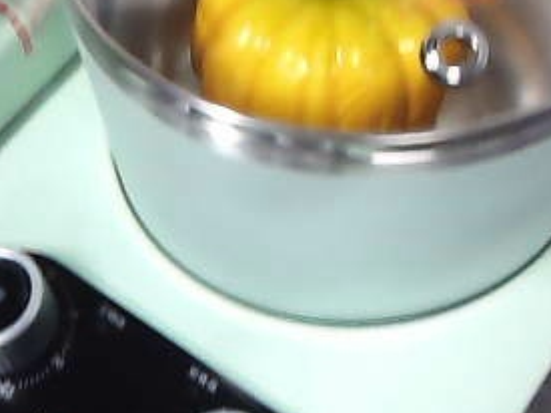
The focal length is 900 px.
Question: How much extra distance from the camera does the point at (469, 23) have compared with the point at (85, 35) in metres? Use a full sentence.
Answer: In this image, the point at (469, 23) is behind the point at (85, 35) by roughly 0.052 meters.

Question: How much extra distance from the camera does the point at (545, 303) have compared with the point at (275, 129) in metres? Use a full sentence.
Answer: In this image, the point at (545, 303) is behind the point at (275, 129) by roughly 0.077 meters.

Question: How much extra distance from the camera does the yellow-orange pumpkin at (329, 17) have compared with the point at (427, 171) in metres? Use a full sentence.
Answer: In this image, the yellow-orange pumpkin at (329, 17) is behind the point at (427, 171) by roughly 0.055 meters.

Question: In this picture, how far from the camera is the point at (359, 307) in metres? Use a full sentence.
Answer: The photo places the point at (359, 307) at a depth of 0.260 meters.

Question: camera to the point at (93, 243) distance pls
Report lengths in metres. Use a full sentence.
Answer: The scene depth at the point at (93, 243) is 0.284 meters.

